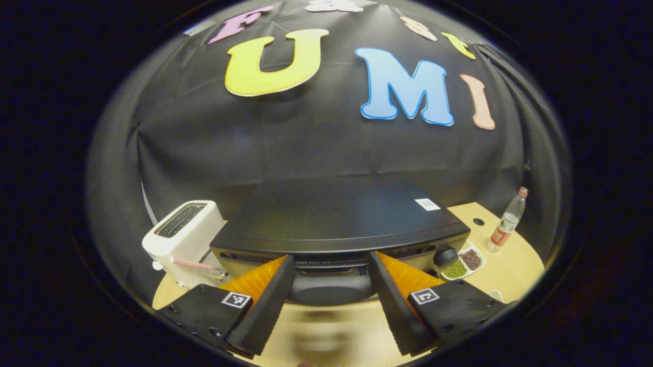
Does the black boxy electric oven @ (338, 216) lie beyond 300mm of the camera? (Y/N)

N.

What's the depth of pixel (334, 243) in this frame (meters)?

0.158m.

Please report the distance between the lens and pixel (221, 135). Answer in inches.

15.1in.

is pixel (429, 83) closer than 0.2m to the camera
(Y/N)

N.

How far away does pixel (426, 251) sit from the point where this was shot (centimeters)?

15.3cm.

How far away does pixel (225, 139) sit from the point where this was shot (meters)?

0.389m.

